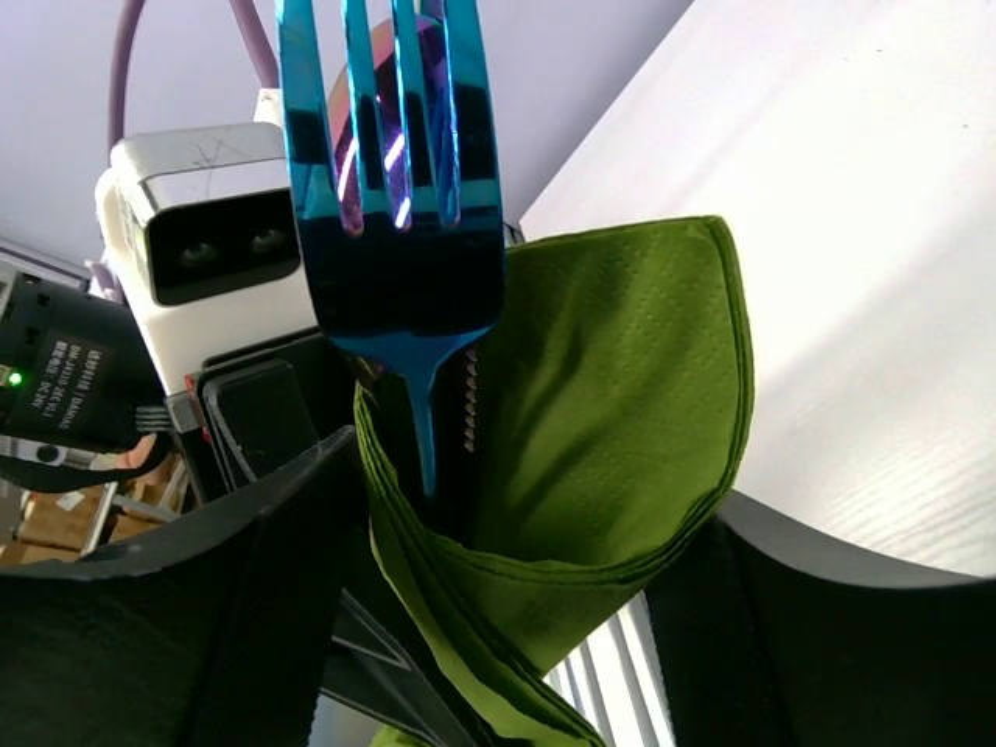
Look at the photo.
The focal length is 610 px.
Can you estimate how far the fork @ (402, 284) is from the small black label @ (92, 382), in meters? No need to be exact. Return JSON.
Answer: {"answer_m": 0.16}
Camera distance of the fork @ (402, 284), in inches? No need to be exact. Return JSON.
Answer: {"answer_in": 4}
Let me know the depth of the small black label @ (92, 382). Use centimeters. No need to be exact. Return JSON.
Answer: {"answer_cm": 20}
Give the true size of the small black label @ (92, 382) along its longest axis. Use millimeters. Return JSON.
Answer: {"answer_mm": 33}
